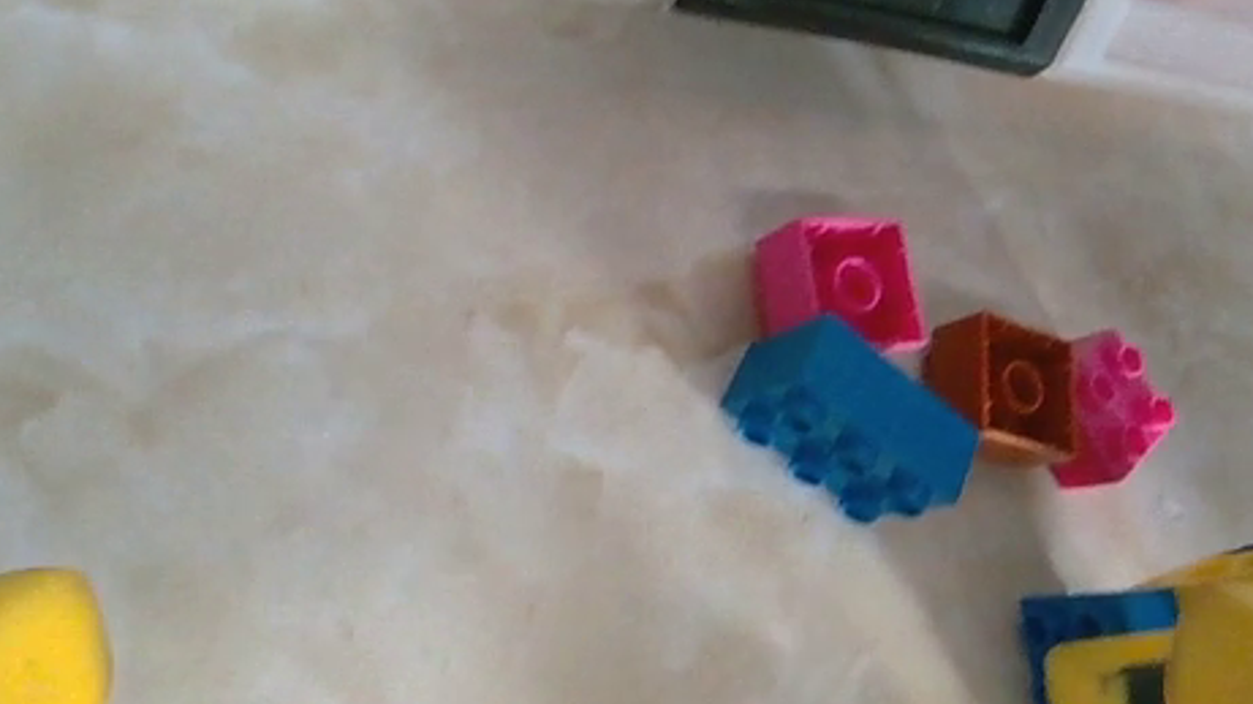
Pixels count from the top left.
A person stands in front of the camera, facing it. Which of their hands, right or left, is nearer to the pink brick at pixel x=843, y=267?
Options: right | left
left
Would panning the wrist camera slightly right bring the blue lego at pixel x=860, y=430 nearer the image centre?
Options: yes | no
yes
